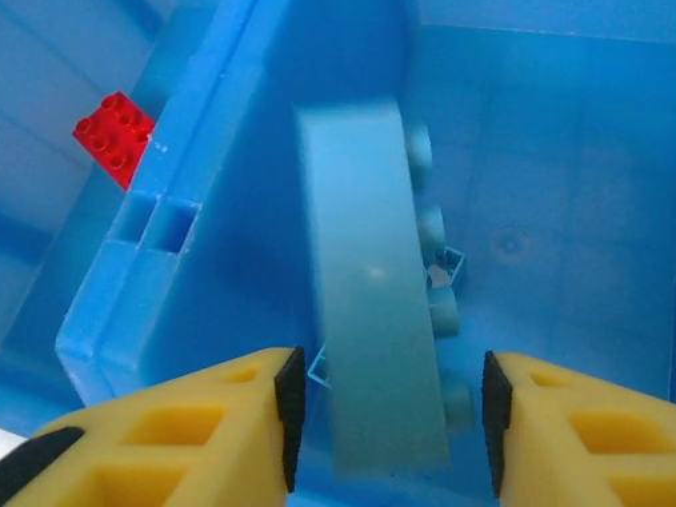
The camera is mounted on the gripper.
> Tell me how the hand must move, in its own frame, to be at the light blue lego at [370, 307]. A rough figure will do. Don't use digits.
left: zero centimetres, up: two centimetres and back: zero centimetres
